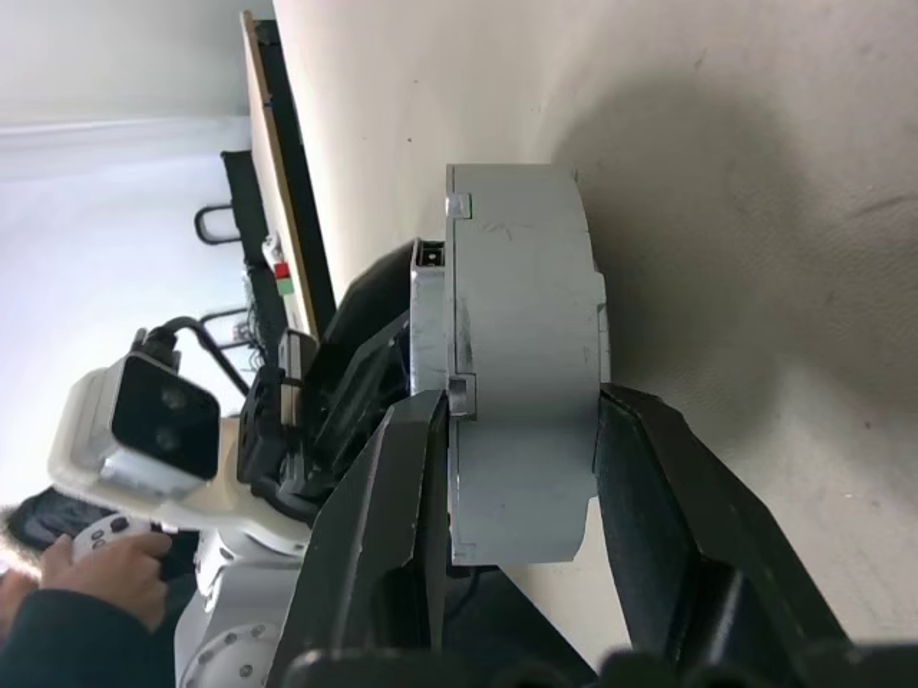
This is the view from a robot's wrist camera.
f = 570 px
Depth estimate for the housing located at (524, 317), please.
=> 3.7 in
Across, is the housing located at (524, 317) bigger than 0.44 in? Return a boolean.
=> True
So how long's the housing located at (524, 317)?
=> 3.1 in
